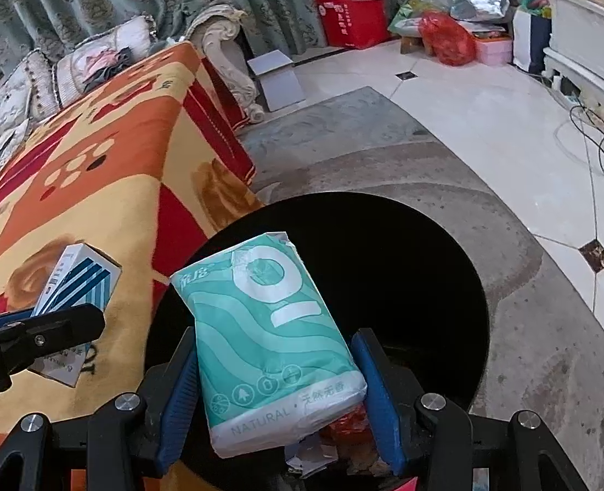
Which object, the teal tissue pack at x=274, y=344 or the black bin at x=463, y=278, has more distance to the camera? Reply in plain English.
The black bin is farther.
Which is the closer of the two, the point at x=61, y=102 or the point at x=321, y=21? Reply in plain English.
The nearer one is the point at x=61, y=102.
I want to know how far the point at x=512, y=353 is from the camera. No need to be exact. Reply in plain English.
Around 552 millimetres.
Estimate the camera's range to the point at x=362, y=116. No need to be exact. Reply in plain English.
The camera is 1211 millimetres from the point at x=362, y=116.
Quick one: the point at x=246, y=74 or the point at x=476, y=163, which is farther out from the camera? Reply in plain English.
The more distant is the point at x=246, y=74.
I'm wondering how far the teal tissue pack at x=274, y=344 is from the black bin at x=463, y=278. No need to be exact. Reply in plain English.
~128 millimetres
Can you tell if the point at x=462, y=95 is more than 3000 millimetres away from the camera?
nope
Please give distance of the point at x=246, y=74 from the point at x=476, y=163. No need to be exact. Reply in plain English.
About 960 millimetres, straight-line.
